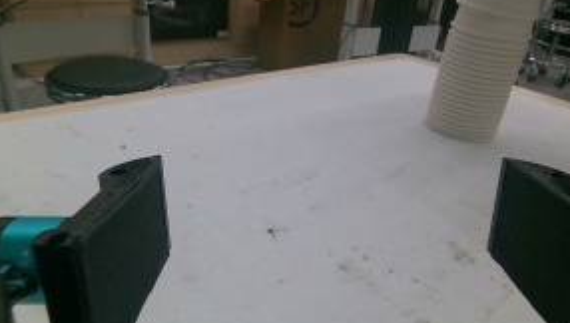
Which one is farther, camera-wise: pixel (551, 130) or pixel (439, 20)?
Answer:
Pixel (439, 20).
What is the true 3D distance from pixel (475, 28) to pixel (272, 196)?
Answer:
24.6 centimetres.
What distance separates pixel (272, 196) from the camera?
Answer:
30.2 centimetres.
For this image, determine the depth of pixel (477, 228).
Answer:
28.9 centimetres.
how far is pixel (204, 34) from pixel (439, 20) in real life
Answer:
156.2 centimetres.
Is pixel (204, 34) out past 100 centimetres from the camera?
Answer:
Yes.
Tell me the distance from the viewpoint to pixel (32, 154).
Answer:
32.3 centimetres.
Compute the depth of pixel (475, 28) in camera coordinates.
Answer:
38.9 centimetres.
